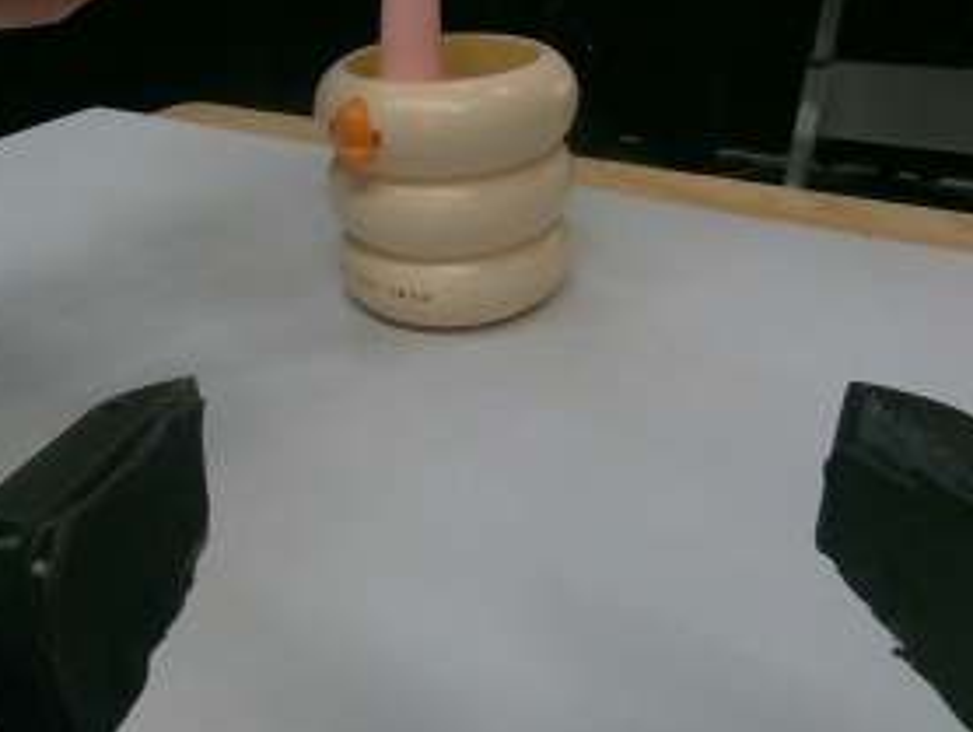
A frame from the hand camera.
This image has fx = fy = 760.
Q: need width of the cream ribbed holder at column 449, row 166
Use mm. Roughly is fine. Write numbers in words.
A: ninety-five millimetres
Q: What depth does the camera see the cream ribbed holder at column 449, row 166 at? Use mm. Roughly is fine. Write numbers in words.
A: two hundred seventy-three millimetres
